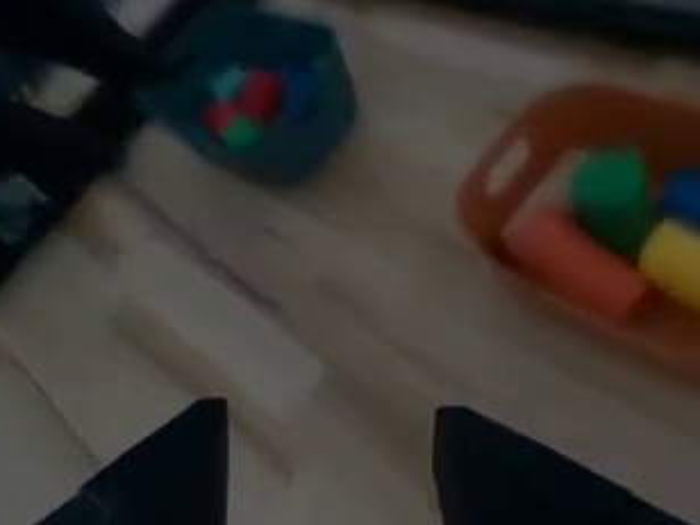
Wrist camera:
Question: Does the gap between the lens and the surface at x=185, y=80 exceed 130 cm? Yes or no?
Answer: no

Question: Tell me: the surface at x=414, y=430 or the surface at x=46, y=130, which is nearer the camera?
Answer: Between the surface at x=414, y=430 and the surface at x=46, y=130, the one closer to the camera is the surface at x=46, y=130.

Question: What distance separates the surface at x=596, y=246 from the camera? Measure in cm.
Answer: In camera coordinates, the surface at x=596, y=246 has a depth of 35 cm.

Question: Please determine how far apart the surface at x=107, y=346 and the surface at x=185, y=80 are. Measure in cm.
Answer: The segment joining the surface at x=107, y=346 and the surface at x=185, y=80 has a length of 21 cm.

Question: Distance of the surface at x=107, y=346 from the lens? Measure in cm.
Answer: The estimated depth of the surface at x=107, y=346 from the camera is 50 cm.

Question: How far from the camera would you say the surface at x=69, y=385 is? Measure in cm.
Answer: In camera coordinates, the surface at x=69, y=385 has a depth of 49 cm.

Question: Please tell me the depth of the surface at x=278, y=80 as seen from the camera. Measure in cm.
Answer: Relative to the camera, the surface at x=278, y=80 sits at a depth of 53 cm.

